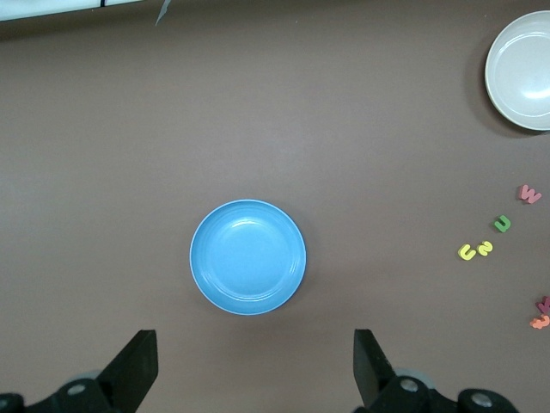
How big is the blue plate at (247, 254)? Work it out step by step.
Actual span ≈ 19.6 cm
Edges: (190, 257), (305, 257)
Span in the image = 305 - 190 = 115 px
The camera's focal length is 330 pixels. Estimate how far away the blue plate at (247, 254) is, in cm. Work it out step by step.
Depth = focal length · actual span / span in the image = 330 · 19.6 / 115 = 56.2 cm
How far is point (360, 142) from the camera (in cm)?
58.0
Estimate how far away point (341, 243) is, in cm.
58.5
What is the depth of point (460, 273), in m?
0.583
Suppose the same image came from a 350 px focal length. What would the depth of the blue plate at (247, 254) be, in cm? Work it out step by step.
Depth = focal length · actual span / span in the image = 350 · 19.6 / 115 = 59.7 cm
